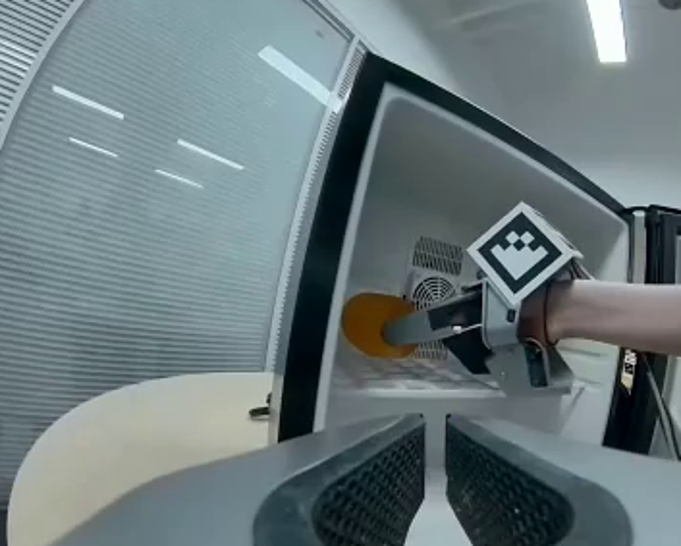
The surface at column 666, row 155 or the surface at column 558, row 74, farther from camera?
Looks like the surface at column 558, row 74.
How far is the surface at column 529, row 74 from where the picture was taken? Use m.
Roughly 2.06 metres from the viewpoint.
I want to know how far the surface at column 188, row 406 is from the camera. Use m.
Around 0.60 metres.
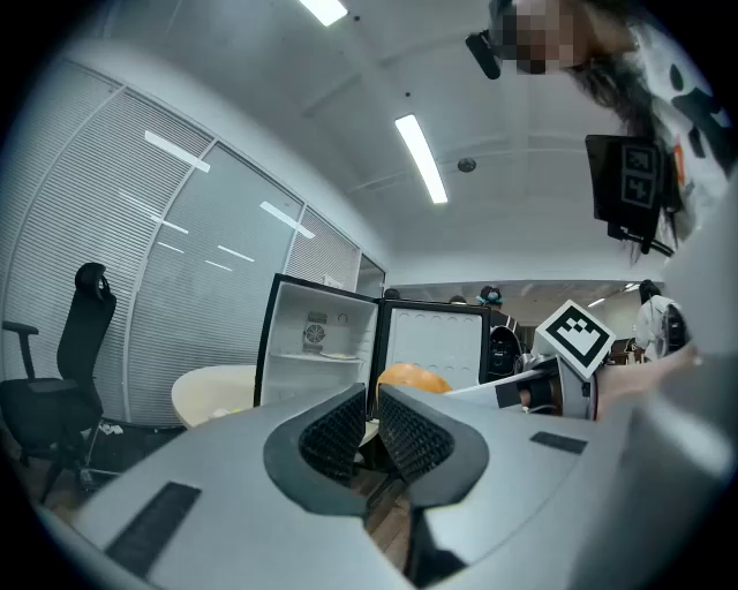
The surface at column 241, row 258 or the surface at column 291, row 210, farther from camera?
Looks like the surface at column 291, row 210.
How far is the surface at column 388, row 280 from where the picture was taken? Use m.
Roughly 3.27 metres from the viewpoint.
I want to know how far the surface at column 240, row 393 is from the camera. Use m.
Around 0.56 metres.
